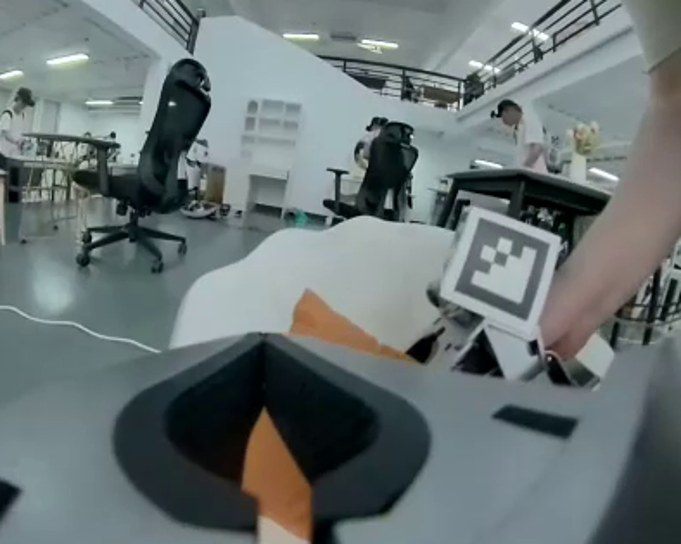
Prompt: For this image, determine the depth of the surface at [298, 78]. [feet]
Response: 11.4 feet.

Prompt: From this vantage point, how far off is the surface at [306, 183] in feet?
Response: 13.2 feet.

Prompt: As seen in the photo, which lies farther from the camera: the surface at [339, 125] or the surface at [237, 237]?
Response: The surface at [339, 125].

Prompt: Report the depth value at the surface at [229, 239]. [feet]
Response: 6.7 feet.

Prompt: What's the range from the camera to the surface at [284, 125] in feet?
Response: 12.0 feet.

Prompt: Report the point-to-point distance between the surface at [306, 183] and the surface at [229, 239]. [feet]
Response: 7.7 feet.

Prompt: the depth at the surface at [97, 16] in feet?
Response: 3.7 feet.

